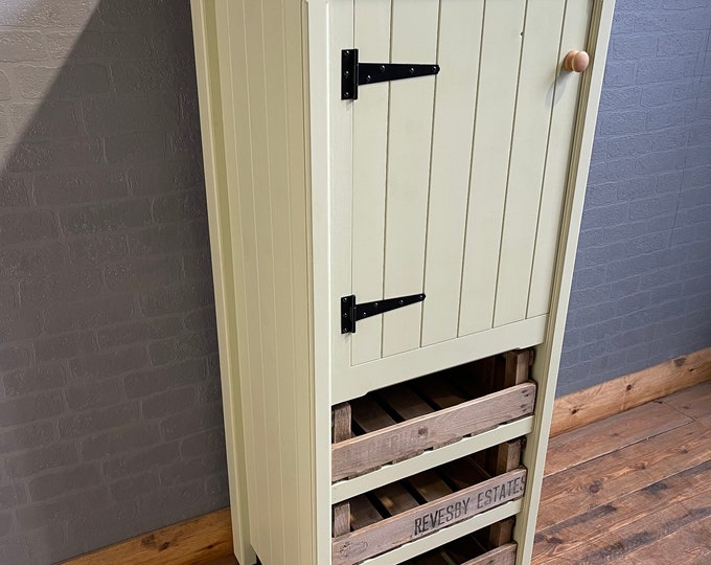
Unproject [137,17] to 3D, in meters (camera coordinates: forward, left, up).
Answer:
(1.58, 0.46, 0.56)

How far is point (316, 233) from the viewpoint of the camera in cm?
130

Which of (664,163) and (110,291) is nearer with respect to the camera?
(110,291)

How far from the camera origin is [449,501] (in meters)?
1.75

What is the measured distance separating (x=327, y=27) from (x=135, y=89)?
0.63 metres

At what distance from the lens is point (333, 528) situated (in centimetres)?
163

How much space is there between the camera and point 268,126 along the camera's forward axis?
1.39 m

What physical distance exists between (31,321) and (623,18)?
188 centimetres

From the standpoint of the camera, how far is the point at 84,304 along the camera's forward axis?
5.70ft

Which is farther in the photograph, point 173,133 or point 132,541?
point 132,541

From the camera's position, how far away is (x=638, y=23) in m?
2.30

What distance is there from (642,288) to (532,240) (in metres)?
1.36

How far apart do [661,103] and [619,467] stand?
1264 mm

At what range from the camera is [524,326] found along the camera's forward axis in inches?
66.6

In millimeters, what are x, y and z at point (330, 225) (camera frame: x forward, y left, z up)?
(1327, 44, 102)

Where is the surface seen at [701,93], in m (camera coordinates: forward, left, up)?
(2.54, -1.18, 0.64)

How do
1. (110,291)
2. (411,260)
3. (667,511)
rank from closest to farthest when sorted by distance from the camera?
1. (411,260)
2. (110,291)
3. (667,511)

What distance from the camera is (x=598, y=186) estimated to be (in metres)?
2.47

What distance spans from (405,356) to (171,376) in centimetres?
69

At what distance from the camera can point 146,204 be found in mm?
1727

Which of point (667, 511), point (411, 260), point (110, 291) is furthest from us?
point (667, 511)

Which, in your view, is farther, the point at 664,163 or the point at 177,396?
the point at 664,163

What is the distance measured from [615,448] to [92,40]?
222 centimetres
